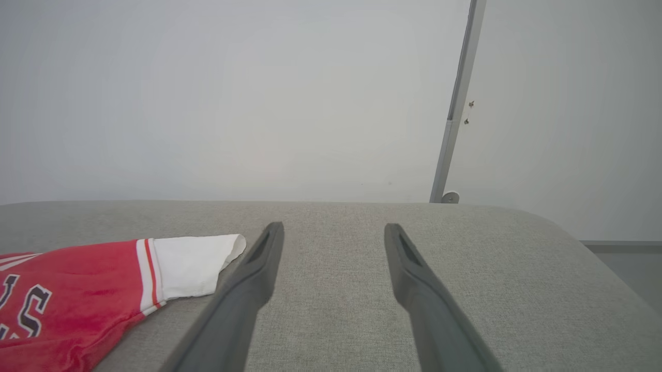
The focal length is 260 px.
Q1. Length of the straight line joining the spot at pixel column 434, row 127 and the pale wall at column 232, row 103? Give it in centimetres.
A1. 40

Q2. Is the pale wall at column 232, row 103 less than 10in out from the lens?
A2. no

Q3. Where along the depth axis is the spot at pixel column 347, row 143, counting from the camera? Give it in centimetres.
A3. 54

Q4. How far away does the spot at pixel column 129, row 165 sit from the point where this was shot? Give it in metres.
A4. 0.58

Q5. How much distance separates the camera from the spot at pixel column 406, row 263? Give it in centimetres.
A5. 8

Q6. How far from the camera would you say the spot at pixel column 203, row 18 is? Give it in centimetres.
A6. 43

